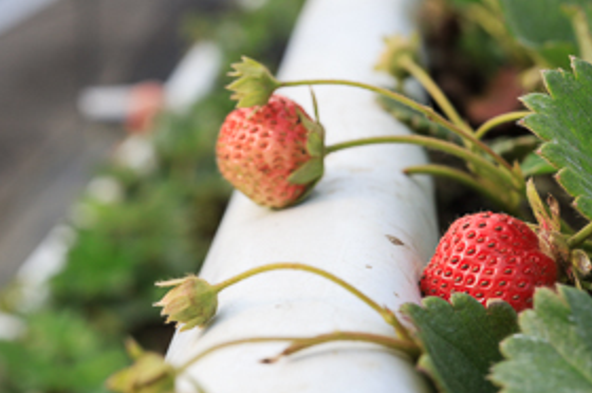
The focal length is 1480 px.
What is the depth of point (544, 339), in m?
0.281
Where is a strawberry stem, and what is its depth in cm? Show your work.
Position in the image: (305, 345)
Edge pixels: (178, 366), (417, 345)
Apparent size = √((417 - 178)² + (366 - 345)²) = 240 px
Real size ≈ 4.8 cm
Distance from the camera = focal length × real size / apparent size = 1480 × 4.8 / 240 = 29.6 cm
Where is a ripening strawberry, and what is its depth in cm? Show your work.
Position in the image: (489, 260)
Edge pixels: (428, 263), (555, 263)
Apparent size = 555 - 428 = 127 px
Real size ≈ 2.8 cm
Distance from the camera = focal length × real size / apparent size = 1480 × 2.8 / 127 = 32.6 cm
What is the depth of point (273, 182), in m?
0.364
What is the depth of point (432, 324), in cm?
29.8
